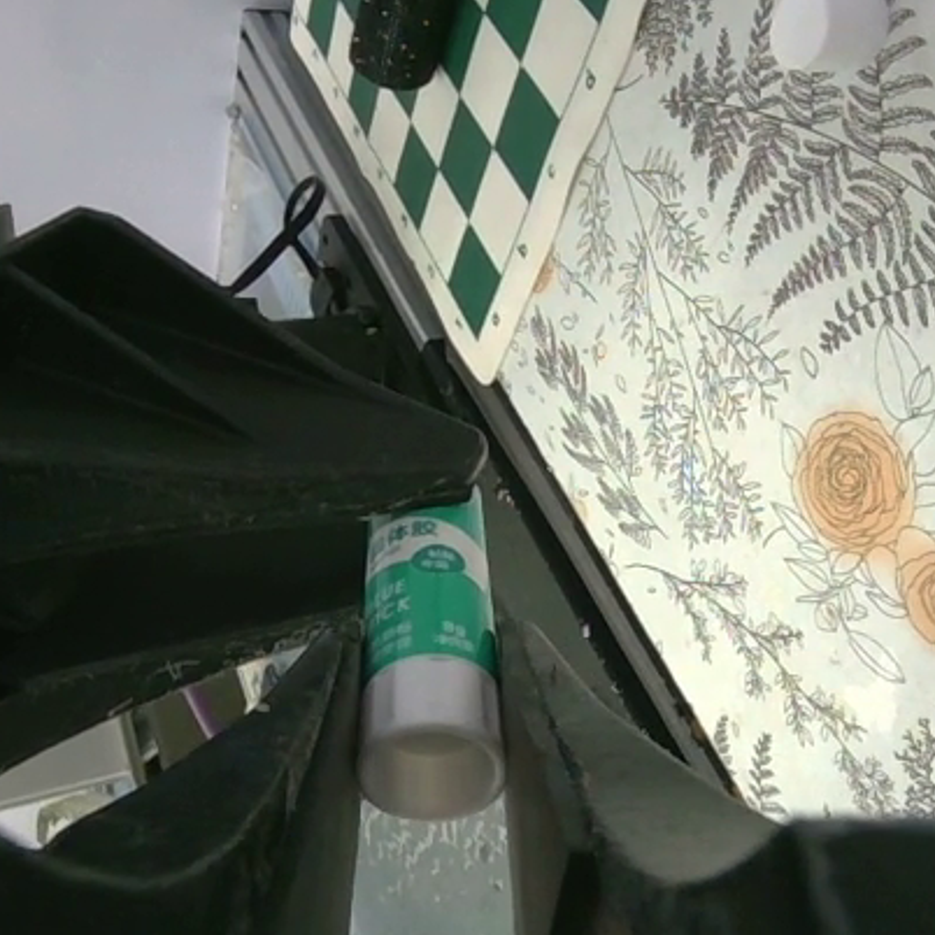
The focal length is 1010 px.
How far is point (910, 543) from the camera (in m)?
0.26
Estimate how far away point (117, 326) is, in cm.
17.3
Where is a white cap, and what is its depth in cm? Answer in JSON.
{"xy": [831, 15], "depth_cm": 23.6}
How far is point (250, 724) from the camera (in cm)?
10.0
